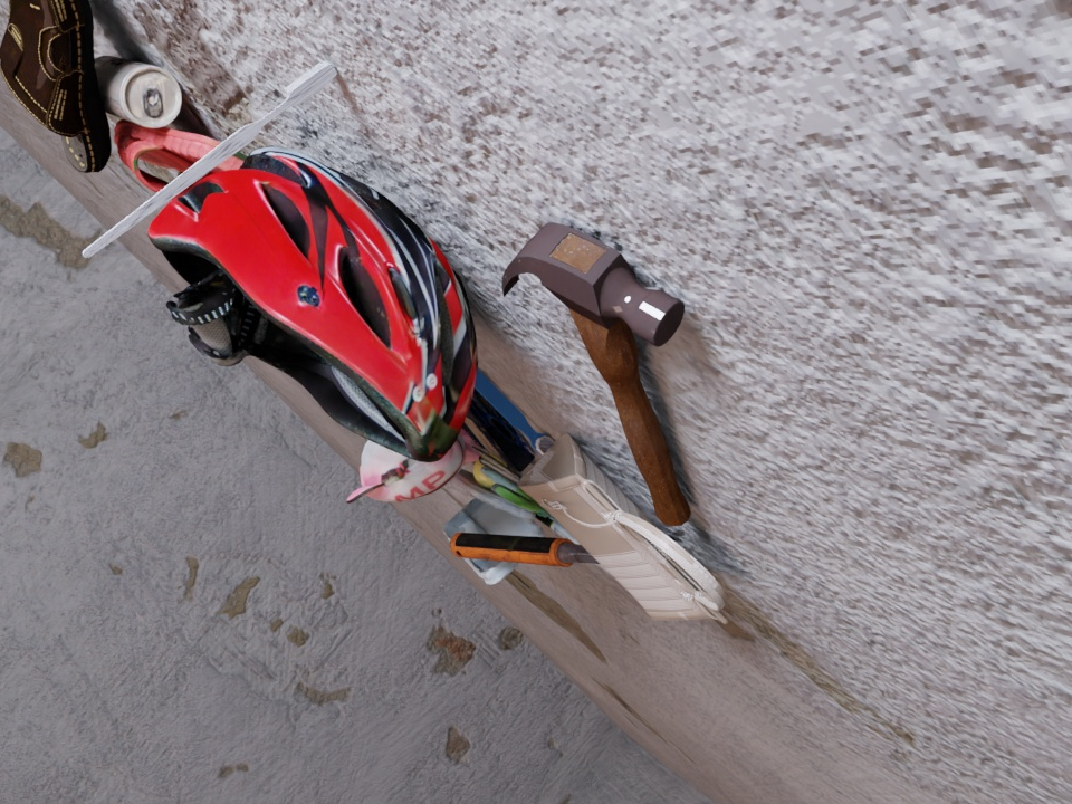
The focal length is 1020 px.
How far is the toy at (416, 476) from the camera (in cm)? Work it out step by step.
Opposite edges: (359, 472), (476, 459)
Actual size across the view ≈ 13.0 cm
Apparent size = √((476 - 359)² + (472 - 459)²) = 118 px
Depth = focal length · actual size / apparent size = 1020 · 13.0 / 118 = 112.4 cm
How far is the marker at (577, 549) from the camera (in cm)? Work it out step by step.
Opposite edges: (552, 522), (605, 570)
Actual size across the view ≈ 8.4 cm
Apparent size = √((605 - 552)² + (570 - 522)²) = 72 px
Depth = focal length · actual size / apparent size = 1020 · 8.4 / 72 = 119.0 cm
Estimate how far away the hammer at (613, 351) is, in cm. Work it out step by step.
Opposite edges: (514, 258), (690, 515)
Actual size across the view ≈ 19.7 cm
Apparent size = √((690 - 514)² + (515 - 258)²) = 311 px
Depth = focal length · actual size / apparent size = 1020 · 19.7 / 311 = 64.6 cm
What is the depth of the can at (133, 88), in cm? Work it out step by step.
Opposite edges: (101, 91), (181, 92)
Actual size across the view ≈ 7.4 cm
Apparent size = √((181 - 101)² + (92 - 91)²) = 80 px
Depth = focal length · actual size / apparent size = 1020 · 7.4 / 80 = 94.3 cm
